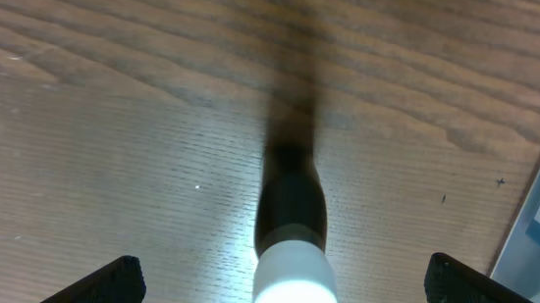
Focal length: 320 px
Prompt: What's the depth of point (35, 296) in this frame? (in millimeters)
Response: roughly 252 millimeters

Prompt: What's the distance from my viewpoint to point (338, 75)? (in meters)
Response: roughly 0.193 meters

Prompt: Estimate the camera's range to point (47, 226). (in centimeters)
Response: roughly 23.0 centimeters

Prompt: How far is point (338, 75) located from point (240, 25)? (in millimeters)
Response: roughly 65 millimeters

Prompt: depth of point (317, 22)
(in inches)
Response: roughly 7.2 inches

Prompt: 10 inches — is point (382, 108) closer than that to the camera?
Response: yep

